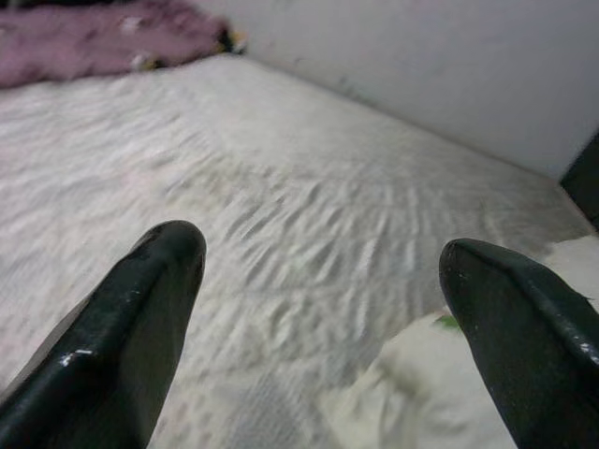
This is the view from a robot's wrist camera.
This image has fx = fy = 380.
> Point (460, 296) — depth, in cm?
around 9.3 cm
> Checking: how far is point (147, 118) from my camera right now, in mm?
around 794 mm
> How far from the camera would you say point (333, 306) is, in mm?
around 508 mm
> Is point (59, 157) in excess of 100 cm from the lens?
nope
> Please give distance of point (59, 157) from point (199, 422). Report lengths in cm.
around 47.6 cm
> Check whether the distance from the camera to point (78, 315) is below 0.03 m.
nope
